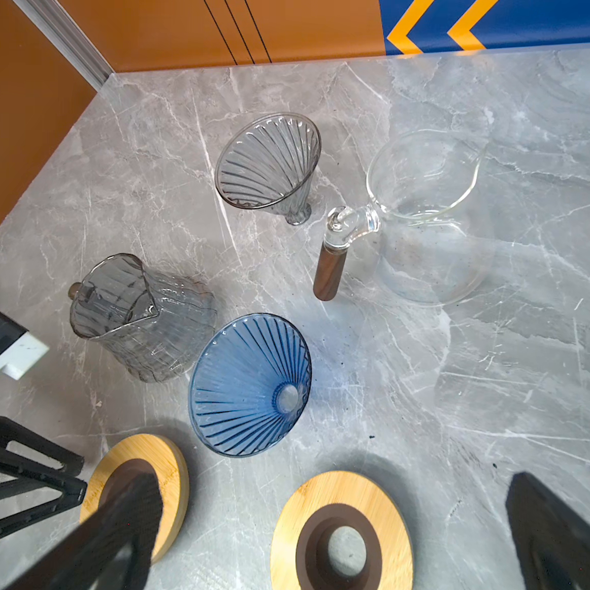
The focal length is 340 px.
- the blue ribbed dripper located at (250, 385) distance from fingertips: 0.211 metres
